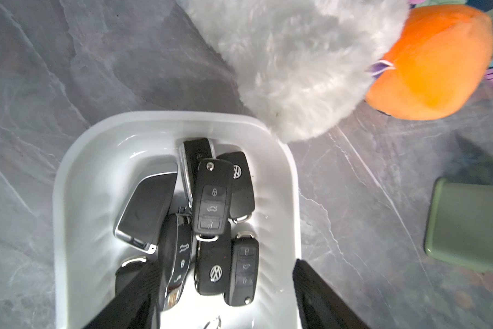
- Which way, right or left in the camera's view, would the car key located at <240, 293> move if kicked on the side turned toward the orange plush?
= left
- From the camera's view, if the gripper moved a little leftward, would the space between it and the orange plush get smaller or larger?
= larger
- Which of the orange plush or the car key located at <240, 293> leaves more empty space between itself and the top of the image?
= the car key
